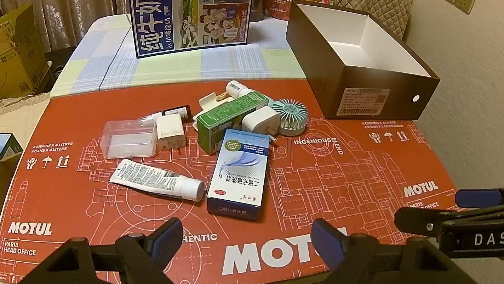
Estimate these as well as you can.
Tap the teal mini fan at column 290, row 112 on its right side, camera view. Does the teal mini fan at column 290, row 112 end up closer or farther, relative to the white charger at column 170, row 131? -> closer
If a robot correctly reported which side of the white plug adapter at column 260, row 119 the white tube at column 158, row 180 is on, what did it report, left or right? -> left
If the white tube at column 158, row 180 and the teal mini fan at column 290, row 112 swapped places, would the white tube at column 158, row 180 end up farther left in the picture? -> no
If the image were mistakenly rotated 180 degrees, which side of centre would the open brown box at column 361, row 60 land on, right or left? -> left
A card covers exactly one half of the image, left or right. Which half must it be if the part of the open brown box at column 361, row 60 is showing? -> left
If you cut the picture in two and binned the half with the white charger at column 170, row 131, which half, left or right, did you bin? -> left
